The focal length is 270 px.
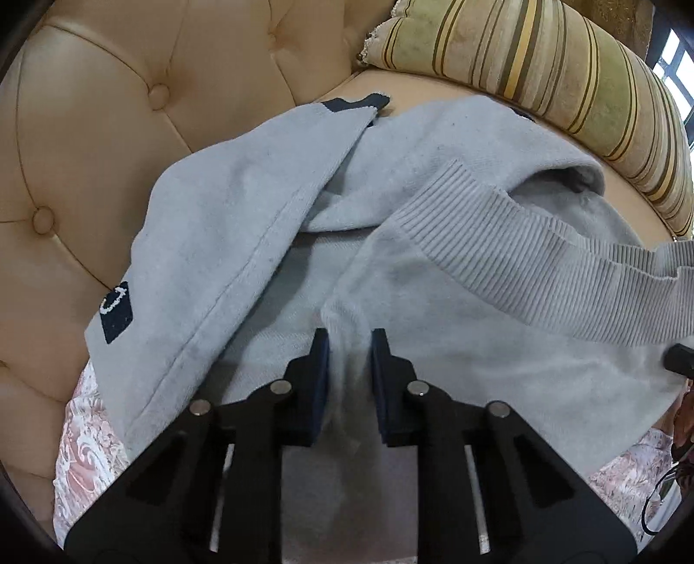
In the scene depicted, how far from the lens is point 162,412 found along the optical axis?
83 mm

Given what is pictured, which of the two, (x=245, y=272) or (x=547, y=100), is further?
(x=547, y=100)

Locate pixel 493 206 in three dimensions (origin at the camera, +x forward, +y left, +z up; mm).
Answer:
(125, -77, 37)

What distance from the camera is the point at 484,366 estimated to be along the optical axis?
102mm

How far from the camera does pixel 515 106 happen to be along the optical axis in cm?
21.6

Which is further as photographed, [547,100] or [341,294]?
[547,100]

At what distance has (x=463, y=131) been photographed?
145mm

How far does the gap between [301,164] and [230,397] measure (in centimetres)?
12.7

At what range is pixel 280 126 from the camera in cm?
16.1

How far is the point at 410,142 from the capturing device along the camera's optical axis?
150mm

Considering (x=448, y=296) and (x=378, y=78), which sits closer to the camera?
(x=448, y=296)

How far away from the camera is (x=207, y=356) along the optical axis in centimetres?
9.8

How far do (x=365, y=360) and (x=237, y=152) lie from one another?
0.447 feet

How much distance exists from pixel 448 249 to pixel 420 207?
2.6 cm

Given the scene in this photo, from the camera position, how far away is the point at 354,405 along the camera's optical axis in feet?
0.324

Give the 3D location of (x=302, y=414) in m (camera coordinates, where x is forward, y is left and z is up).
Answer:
(0.068, 0.013, -0.040)

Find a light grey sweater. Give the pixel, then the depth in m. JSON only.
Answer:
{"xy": [434, 217], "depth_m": 0.128}

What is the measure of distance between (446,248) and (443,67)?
0.240 meters
